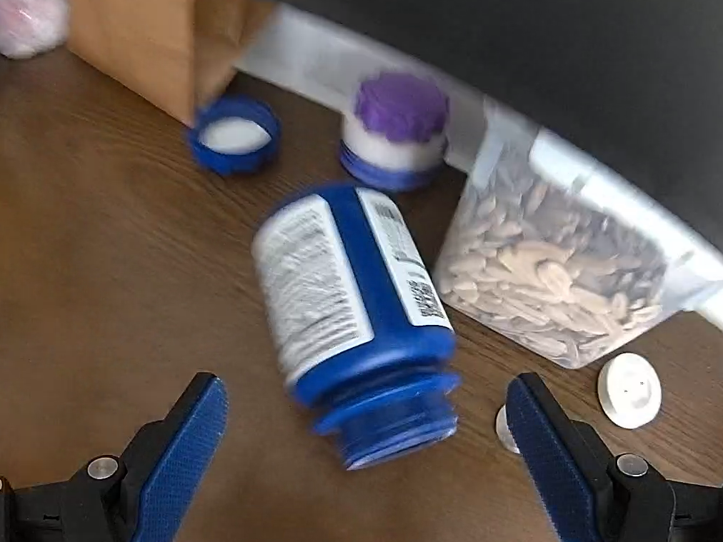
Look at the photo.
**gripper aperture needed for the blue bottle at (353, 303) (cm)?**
5.9 cm

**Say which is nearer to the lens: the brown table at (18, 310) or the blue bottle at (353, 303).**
the blue bottle

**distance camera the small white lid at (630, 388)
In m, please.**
0.191 m

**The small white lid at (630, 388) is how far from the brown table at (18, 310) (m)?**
0.319 m

